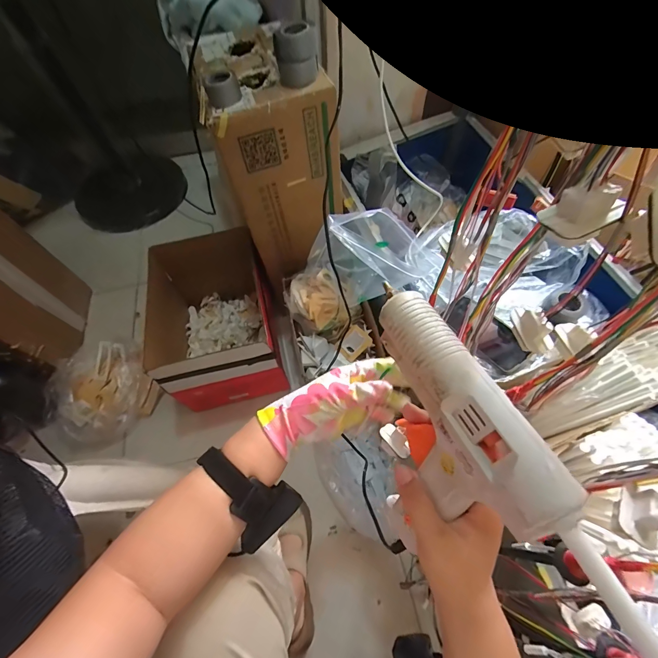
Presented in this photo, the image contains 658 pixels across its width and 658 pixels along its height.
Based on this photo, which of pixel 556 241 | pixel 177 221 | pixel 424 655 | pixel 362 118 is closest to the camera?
pixel 424 655

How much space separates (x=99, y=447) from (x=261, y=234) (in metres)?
0.674

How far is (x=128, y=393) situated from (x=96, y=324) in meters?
0.257

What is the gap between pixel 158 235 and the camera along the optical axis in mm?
1324

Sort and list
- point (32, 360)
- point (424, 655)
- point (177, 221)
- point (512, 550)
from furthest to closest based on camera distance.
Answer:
point (177, 221)
point (32, 360)
point (512, 550)
point (424, 655)

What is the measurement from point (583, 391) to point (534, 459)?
0.515 metres

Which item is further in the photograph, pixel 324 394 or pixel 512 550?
pixel 512 550

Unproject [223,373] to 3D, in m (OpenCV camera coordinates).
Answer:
(-0.230, 0.097, 0.713)

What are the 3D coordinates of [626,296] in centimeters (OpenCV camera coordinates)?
(56.4, -6.2, 62.2)

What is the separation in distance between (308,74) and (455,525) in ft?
2.143

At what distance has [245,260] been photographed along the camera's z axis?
1009mm

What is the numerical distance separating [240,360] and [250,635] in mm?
456

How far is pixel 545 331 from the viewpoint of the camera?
0.254m

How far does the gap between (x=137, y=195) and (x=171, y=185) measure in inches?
5.41

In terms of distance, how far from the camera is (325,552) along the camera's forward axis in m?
0.706

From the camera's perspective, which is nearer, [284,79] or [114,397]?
[284,79]

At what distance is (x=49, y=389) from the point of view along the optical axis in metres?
0.841

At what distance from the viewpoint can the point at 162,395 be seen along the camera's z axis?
2.894ft

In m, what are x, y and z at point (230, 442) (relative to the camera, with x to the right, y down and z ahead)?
(-0.099, 0.114, 0.330)

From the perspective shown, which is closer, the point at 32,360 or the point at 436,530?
the point at 436,530

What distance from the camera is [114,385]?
881 mm

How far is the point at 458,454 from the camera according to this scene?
21.7 centimetres

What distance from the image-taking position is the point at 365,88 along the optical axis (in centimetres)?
86.2
